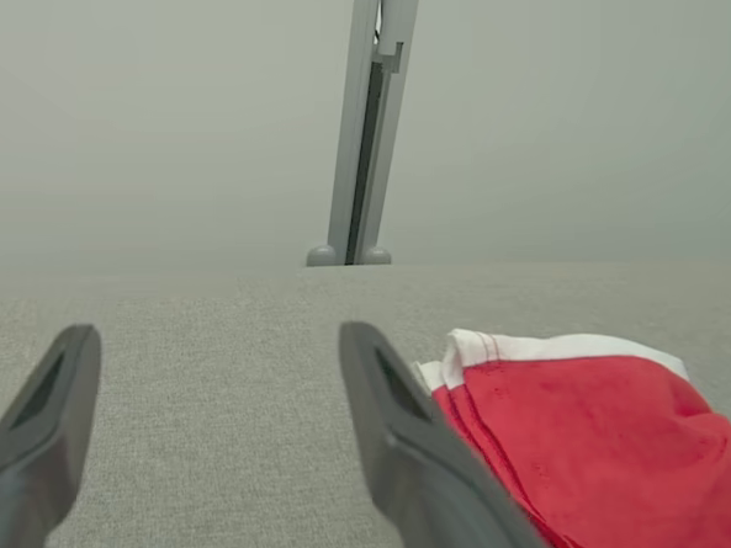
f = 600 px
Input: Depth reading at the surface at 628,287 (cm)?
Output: 52.1 cm.
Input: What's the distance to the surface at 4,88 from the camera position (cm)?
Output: The surface at 4,88 sits about 63.0 cm away.
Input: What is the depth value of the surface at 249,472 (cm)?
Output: 27.2 cm.
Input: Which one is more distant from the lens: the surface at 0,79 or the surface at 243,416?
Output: The surface at 0,79, it's more distant.
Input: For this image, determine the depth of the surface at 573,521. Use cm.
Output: Its depth is about 22.6 cm.
